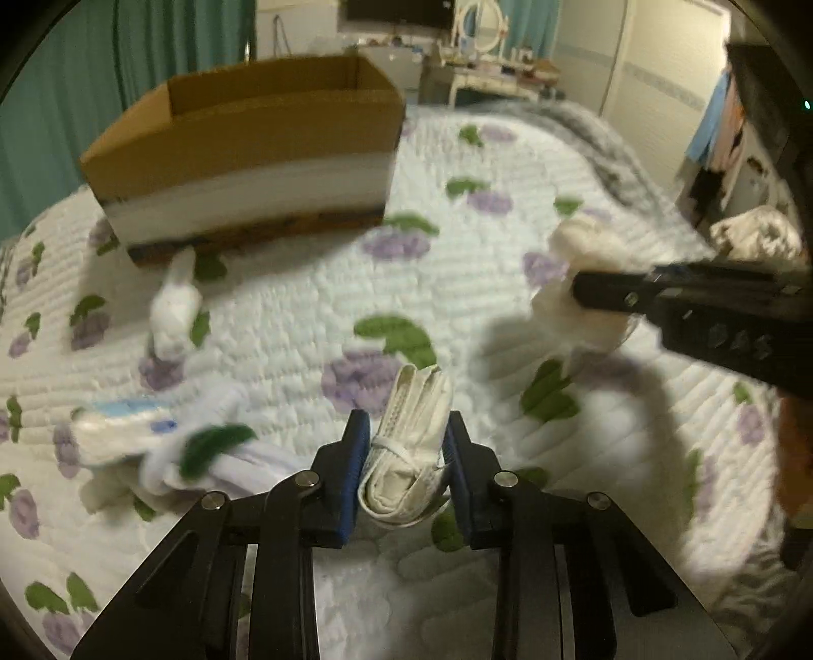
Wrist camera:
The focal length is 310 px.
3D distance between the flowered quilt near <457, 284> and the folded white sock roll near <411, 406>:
12 cm.
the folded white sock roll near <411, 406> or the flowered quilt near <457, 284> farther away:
The flowered quilt.
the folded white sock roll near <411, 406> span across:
2 cm.
